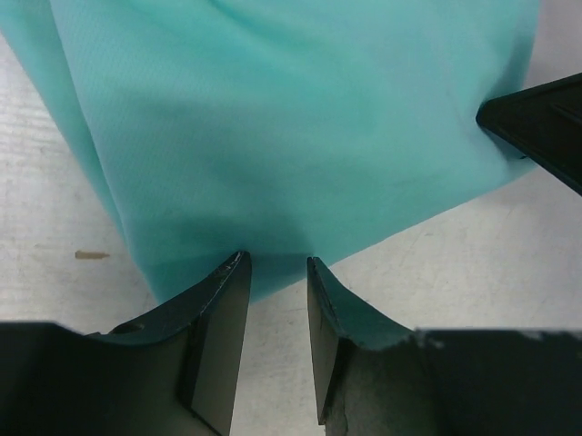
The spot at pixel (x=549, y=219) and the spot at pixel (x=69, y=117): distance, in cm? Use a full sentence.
A straight line from the spot at pixel (x=549, y=219) to the spot at pixel (x=69, y=117) would be 33 centimeters long.
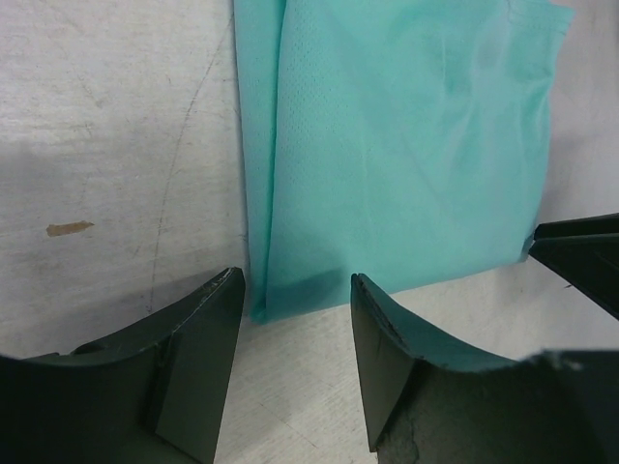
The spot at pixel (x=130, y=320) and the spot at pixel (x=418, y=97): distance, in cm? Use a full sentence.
A straight line from the spot at pixel (x=130, y=320) to the spot at pixel (x=418, y=97) would be 16 centimeters long.
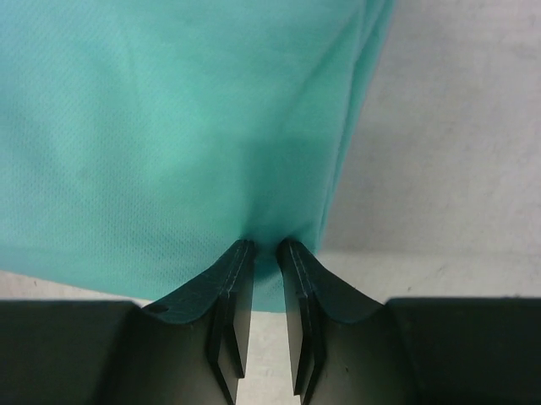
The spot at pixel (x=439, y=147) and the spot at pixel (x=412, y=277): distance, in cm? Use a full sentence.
A straight line from the spot at pixel (x=439, y=147) to the spot at pixel (x=412, y=277) would be 7 centimeters long.
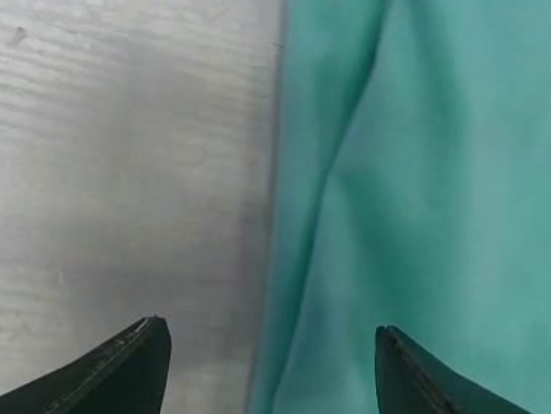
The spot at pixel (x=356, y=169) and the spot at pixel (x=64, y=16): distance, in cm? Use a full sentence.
A straight line from the spot at pixel (x=356, y=169) to the spot at pixel (x=64, y=16) would be 9 centimeters long.
